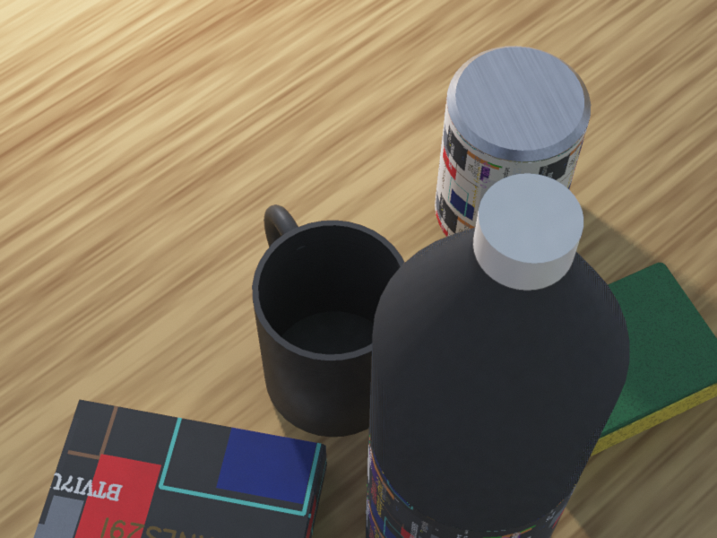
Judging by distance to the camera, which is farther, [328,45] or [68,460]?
[328,45]

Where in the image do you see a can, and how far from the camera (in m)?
(507, 127), 0.604 m

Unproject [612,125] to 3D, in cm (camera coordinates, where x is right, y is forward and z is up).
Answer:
(15.7, 74.1, 8.9)

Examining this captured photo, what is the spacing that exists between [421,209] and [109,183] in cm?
18.7

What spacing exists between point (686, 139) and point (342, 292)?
24.4cm

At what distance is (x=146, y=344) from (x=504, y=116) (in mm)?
233

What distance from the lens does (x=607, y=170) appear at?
724 mm

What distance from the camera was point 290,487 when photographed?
0.594m

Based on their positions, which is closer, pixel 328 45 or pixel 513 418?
pixel 513 418

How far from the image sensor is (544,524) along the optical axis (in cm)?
47.5

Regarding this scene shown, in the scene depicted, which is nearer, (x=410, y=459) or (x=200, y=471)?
(x=410, y=459)

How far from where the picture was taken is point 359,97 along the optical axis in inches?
29.54

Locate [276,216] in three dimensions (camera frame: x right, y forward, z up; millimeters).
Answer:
(-42, 610, 27)

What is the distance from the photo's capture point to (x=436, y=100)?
29.50 inches

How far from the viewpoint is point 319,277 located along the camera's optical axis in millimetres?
636

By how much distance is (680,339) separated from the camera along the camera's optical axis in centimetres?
63.3

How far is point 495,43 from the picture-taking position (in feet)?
2.533

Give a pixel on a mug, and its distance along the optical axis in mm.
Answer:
(322,315), 671 mm

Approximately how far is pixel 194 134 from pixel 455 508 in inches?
14.51
